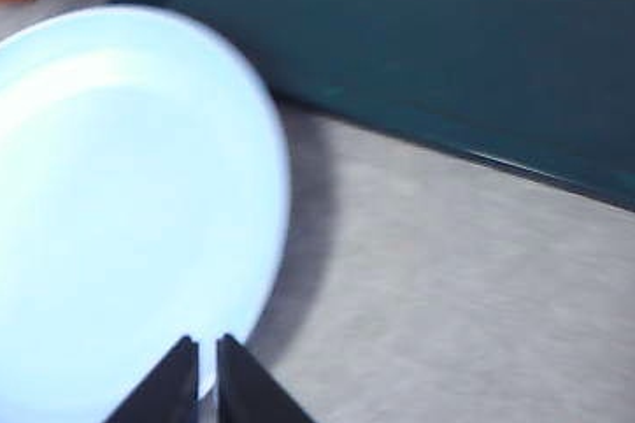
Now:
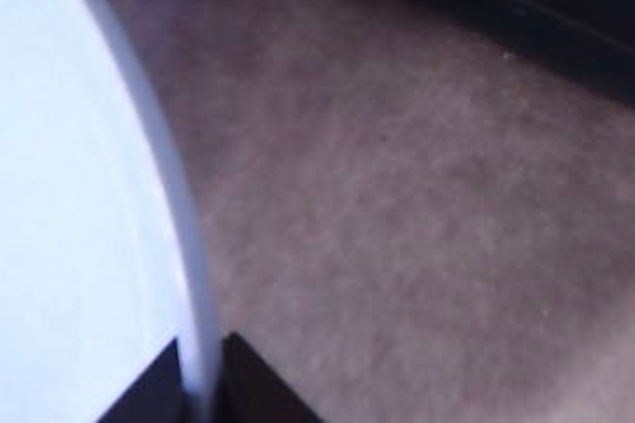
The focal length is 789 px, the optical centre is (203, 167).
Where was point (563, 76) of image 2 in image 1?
[367, 128]
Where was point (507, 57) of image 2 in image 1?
[334, 122]
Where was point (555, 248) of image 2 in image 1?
[372, 229]
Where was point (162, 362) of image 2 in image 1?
on the gripper
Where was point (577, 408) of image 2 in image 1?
[397, 328]
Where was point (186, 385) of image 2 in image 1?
on the gripper
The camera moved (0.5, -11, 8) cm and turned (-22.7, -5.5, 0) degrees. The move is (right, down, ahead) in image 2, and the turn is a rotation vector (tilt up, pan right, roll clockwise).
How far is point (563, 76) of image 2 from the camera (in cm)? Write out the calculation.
Same point in image 1: (367, 128)
Lens distortion: small
Corrected for the turn = (367, 128) rotated by (22.7, 5.5, 0) degrees = (472, -216)
Shift in y = -216 - 76 = -292 px
Pixels from centre = -216 - 167 = -383 px
Depth = (focal length * move down - pixels from centre * move ahead) / shift = (789 * (-11) - (-383) * 8) / (-292) = (-8679 - (-3064)) / (-292) = -5615 / (-292) = 19.2 cm
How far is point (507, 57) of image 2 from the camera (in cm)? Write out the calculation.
Same point in image 1: (334, 122)
Lens distortion: small
Corrected for the turn = (334, 122) rotated by (22.7, 5.5, 0) degrees = (434, -223)
Shift in y = -223 - 57 = -280 px
Pixels from centre = -223 - 167 = -390 px
Depth = (focal length * move down - pixels from centre * move ahead) / shift = (789 * (-11) - (-390) * 8) / (-280) = (-8679 - (-3120)) / (-280) = -5559 / (-280) = 19.9 cm
